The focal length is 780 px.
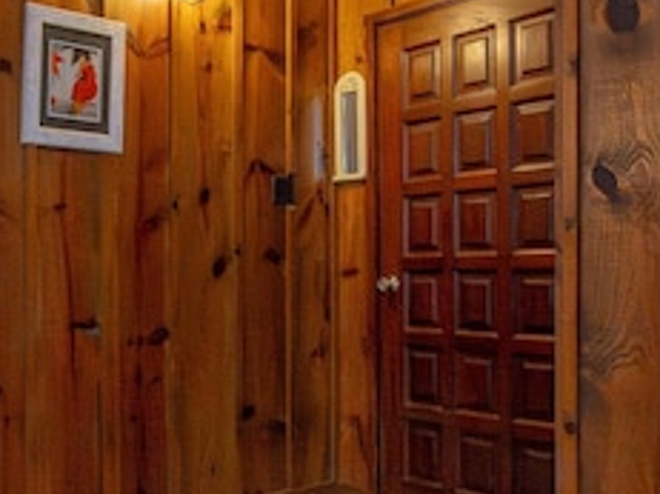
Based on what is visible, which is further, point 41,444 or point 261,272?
point 261,272

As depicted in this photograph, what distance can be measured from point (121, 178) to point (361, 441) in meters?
1.63

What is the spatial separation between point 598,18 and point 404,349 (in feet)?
5.42

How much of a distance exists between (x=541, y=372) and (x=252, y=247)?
1.21 meters

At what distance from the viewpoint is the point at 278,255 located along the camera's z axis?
3.44 meters

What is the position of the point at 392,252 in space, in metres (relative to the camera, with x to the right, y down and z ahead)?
(0.24, 0.02, 3.52)

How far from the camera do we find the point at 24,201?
2.58 meters

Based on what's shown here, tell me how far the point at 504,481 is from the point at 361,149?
148 cm

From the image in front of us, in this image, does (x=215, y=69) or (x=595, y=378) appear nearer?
(x=595, y=378)

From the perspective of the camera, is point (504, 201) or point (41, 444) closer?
point (41, 444)

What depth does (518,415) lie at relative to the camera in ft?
10.4

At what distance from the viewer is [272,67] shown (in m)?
3.45

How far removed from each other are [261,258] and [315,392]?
0.68 meters

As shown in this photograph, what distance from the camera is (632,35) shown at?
225 cm

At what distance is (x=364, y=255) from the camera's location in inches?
141

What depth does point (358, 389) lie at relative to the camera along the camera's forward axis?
3622mm

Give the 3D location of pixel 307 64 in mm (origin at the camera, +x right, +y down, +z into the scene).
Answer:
(-132, -842, 3609)

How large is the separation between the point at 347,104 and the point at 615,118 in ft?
5.08

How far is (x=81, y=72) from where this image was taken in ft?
8.89

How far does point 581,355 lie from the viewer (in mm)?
2337

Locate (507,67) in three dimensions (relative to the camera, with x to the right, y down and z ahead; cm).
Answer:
(64, -70, 318)
